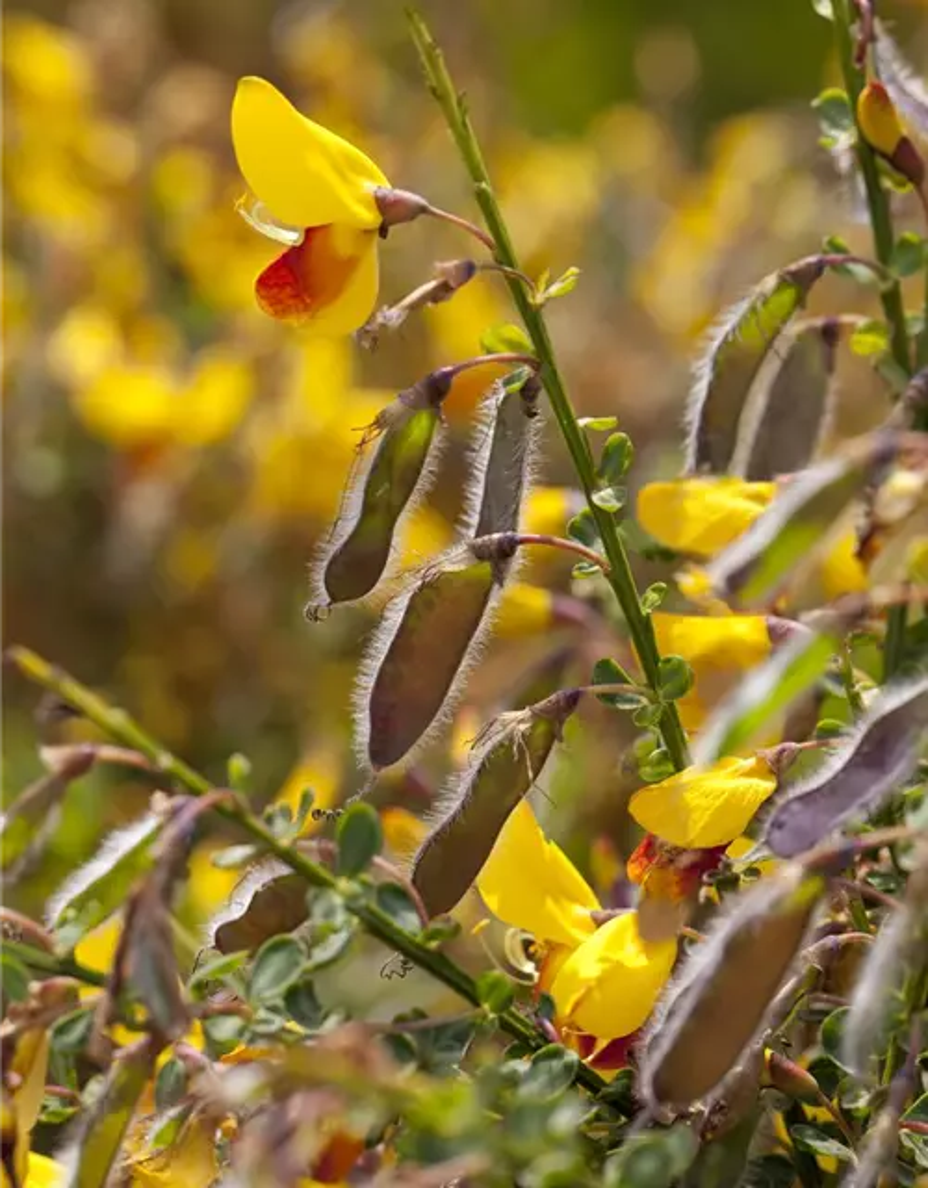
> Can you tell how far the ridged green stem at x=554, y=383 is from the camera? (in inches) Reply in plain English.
About 13.9 inches from the camera.
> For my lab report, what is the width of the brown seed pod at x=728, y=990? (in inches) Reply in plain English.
Maybe 0.4 inches.
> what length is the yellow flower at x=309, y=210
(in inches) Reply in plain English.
1.4 inches.
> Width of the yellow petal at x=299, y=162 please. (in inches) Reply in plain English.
Around 0.5 inches across.
